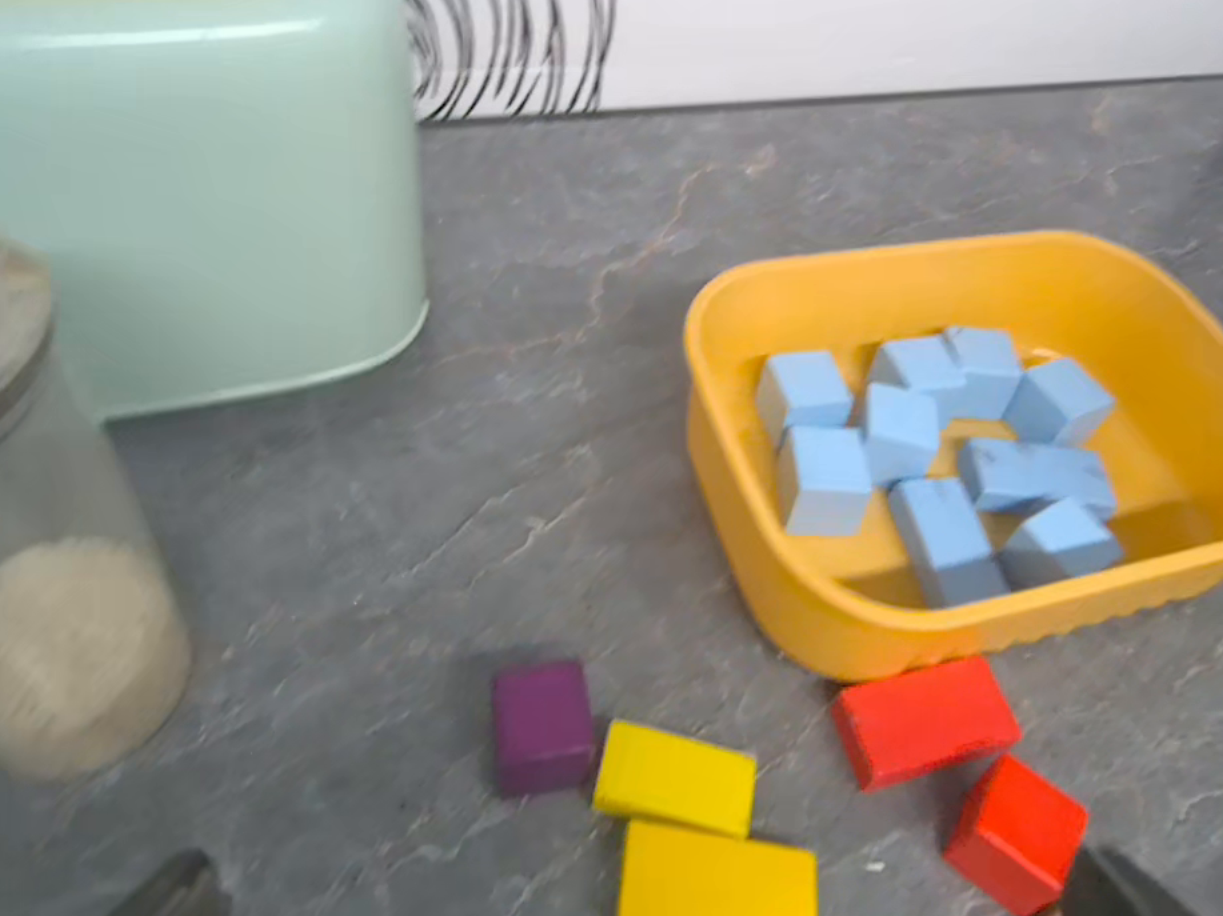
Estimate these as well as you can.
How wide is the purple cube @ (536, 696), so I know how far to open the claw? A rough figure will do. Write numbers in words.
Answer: three centimetres
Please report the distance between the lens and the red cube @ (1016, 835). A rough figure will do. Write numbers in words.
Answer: twenty-eight centimetres
